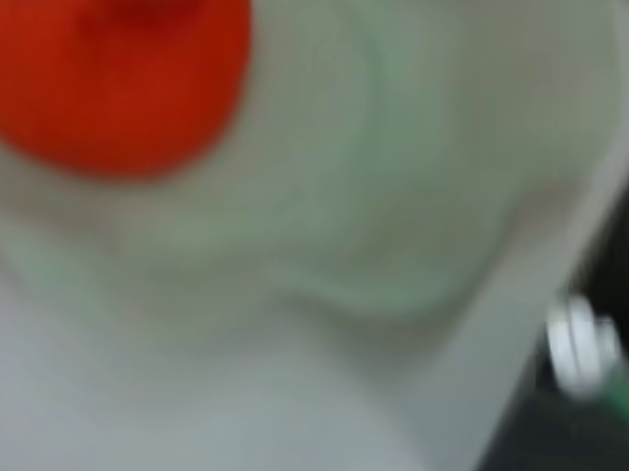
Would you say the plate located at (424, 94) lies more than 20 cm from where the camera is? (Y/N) Y
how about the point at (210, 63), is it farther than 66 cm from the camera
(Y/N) N
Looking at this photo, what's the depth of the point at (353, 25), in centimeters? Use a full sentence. The z-distance from the camera to the point at (353, 25) is 40.8 cm.
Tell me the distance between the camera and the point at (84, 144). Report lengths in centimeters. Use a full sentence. The distance between the camera and the point at (84, 144) comes out to 35.3 cm.
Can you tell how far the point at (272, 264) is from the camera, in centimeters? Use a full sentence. Measured from the camera, the point at (272, 264) is 37.3 cm away.
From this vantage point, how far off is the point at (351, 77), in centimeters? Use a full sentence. Relative to the camera, the point at (351, 77) sits at a depth of 39.9 cm.
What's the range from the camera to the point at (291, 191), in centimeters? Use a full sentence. The range from the camera to the point at (291, 191) is 37.9 cm.
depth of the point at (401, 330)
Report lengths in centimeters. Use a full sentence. In camera coordinates, the point at (401, 330) has a depth of 36.6 cm.
